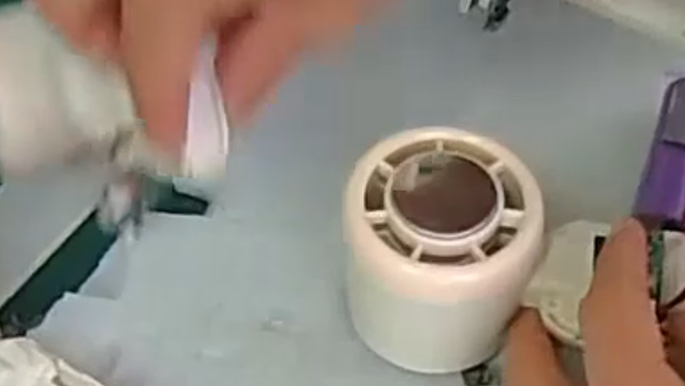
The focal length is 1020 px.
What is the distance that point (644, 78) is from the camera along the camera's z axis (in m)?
0.376

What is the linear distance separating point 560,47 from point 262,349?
0.528ft

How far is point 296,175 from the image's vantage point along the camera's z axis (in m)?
0.370

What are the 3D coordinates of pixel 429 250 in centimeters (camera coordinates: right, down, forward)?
(2.4, 1.6, 27.8)

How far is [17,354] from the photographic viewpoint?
0.309 m

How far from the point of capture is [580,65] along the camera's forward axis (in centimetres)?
38.2

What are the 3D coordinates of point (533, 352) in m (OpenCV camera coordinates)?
(0.053, 0.044, 0.282)

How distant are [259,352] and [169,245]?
54mm

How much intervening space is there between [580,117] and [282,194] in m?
0.115

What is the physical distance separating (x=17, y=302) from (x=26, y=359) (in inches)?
2.12

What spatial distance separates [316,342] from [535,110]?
12.7cm

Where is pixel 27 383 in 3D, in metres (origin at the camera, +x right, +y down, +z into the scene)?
(-0.092, 0.056, 0.302)

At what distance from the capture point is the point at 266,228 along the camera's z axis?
355 mm

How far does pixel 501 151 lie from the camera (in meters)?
0.294

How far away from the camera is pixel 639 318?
0.247m

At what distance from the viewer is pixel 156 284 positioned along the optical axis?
34.1cm

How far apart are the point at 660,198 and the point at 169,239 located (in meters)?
0.165

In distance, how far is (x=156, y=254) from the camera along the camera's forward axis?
1.147 ft
